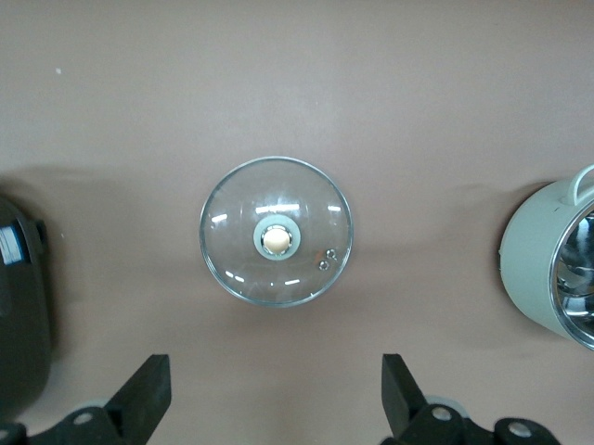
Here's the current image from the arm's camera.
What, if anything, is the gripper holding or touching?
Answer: The gripper is not holding anything, and its jaws are open.
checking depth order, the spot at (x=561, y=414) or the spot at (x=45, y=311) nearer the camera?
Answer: the spot at (x=45, y=311)
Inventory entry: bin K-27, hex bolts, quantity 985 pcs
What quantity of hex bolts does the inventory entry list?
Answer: 985 pcs
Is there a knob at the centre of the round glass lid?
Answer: Yes, there is.
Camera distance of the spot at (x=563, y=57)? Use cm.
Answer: 55.2cm
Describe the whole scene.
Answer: A round clear lid with a pale knob lies on a plain beige surface. A pale green pot is partly visible on the right, and a dark object with a label is on the left. Two black gripper fingers reach in from the bottom edge.
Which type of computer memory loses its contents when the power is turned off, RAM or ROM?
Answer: RAM
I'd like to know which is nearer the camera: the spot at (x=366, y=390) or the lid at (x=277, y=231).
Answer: the lid at (x=277, y=231)
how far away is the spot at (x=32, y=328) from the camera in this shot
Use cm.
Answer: 50.7cm
